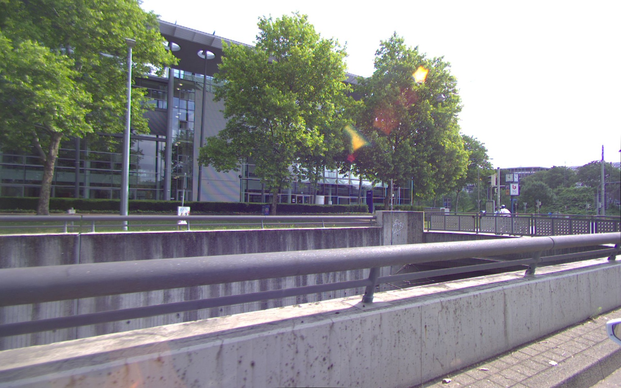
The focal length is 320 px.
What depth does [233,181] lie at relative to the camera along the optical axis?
142ft

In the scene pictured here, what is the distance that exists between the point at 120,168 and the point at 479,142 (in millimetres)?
59133

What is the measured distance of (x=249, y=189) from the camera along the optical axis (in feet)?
151

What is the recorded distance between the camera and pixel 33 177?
38.9 m

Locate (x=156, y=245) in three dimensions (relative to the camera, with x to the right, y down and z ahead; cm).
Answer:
(-416, 127, 846)

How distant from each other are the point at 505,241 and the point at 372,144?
21.0 m

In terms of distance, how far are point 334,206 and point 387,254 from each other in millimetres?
25313

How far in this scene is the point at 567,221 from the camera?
10.8m

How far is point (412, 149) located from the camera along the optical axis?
2692 cm

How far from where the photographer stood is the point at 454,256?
13.3 metres

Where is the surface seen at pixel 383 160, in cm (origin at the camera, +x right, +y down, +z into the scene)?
(584, -284, 2620)

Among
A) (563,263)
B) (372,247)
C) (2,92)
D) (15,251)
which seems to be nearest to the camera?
(15,251)

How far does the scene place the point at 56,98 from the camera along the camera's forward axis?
14049 mm

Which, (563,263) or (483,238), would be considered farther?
(483,238)

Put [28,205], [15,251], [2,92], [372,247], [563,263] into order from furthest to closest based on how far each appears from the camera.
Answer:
[28,205] > [2,92] > [372,247] > [563,263] > [15,251]

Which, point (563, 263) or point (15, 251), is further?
point (563, 263)

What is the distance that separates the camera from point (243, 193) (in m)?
43.9

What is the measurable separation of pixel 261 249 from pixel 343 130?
1640cm

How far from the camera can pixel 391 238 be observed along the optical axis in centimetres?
1279

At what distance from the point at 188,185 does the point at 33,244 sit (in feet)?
127

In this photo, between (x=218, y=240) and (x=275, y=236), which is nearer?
(x=218, y=240)

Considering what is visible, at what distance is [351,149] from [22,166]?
4081 cm

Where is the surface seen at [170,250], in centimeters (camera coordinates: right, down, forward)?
(-386, 142, 865)
